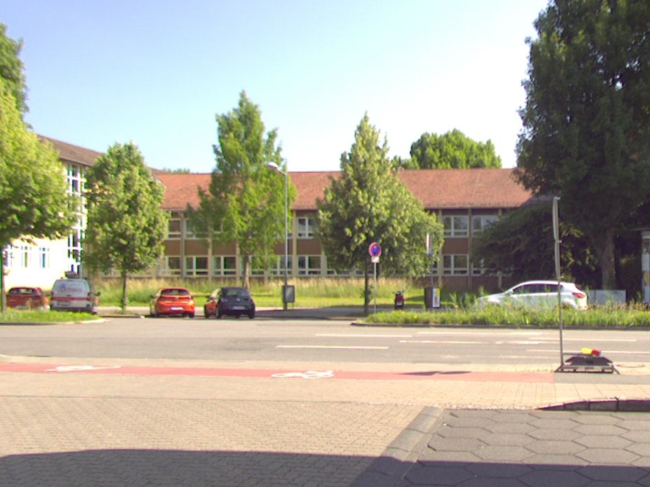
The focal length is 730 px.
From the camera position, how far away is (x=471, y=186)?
77.8 m

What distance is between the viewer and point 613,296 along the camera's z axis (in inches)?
1440

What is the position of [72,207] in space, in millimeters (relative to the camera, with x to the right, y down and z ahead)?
(-9427, -1289, 30095)

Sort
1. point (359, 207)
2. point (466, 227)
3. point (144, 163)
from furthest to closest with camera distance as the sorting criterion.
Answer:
1. point (466, 227)
2. point (144, 163)
3. point (359, 207)

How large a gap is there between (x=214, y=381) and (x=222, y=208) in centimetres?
4082

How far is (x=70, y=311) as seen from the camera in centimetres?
3621

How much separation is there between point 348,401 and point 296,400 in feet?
2.36

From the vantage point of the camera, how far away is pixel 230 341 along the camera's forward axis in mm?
23481

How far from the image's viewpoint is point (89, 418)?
348 inches

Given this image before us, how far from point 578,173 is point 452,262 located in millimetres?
33300

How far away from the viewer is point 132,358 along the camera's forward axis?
62.9 ft

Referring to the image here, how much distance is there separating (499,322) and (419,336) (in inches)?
108

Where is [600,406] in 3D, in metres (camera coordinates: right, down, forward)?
(3.41, 1.96, 8.57)

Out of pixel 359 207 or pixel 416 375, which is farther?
pixel 359 207

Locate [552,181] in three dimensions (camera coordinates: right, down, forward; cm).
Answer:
(1205, -325, 3763)

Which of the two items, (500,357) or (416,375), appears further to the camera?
(500,357)

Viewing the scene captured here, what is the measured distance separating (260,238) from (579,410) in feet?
147

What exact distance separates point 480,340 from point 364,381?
9.90 meters

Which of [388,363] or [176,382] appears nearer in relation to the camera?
[176,382]

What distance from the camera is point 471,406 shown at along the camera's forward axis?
8894 millimetres

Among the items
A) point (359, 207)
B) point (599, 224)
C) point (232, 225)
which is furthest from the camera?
point (232, 225)

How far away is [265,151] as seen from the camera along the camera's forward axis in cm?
5509

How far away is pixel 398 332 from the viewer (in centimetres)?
2437
